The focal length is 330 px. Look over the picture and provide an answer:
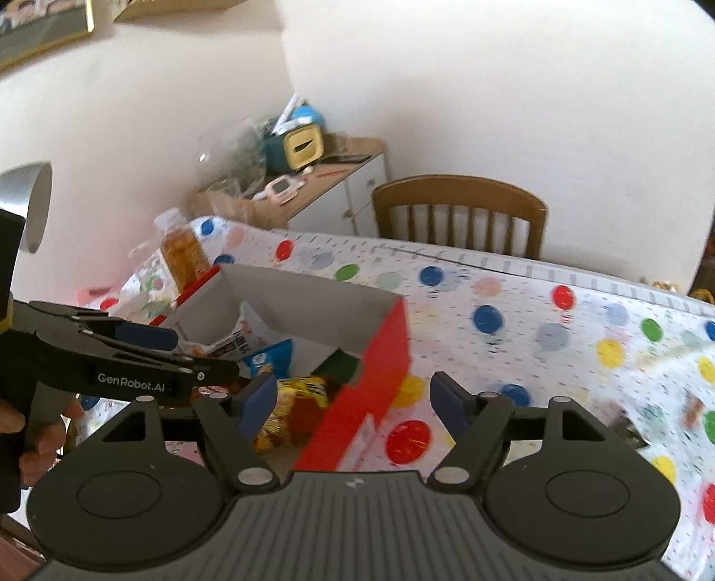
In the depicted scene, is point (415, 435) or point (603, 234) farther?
point (603, 234)

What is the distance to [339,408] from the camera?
0.238m

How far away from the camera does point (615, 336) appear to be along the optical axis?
34.1 cm

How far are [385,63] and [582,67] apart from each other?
641 mm

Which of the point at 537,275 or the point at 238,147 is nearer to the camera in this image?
the point at 537,275

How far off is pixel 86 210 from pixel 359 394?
2.499ft

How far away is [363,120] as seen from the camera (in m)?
1.091

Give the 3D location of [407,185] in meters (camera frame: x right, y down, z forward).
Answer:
(0.135, -0.283, 0.797)

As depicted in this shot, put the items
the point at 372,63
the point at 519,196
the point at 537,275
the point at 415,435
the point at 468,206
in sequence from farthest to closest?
1. the point at 372,63
2. the point at 468,206
3. the point at 519,196
4. the point at 537,275
5. the point at 415,435

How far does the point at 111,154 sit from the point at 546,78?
121.2cm

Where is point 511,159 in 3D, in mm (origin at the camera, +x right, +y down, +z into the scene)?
(514, -452, 936)

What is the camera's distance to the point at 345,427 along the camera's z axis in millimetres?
252

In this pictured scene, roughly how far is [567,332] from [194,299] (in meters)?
0.492

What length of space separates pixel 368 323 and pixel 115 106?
807 mm

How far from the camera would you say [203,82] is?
30.18 inches

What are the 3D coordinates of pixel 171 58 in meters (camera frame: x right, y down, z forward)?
(-0.506, -0.668, 0.645)

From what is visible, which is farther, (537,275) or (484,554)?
(537,275)

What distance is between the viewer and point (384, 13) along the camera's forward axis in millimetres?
793

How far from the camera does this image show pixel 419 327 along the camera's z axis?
0.429 meters

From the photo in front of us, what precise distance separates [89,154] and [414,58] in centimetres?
98.0

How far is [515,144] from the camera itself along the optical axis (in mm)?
899

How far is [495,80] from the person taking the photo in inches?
31.47

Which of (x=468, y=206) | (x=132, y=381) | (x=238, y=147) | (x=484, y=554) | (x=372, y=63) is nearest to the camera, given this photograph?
(x=484, y=554)
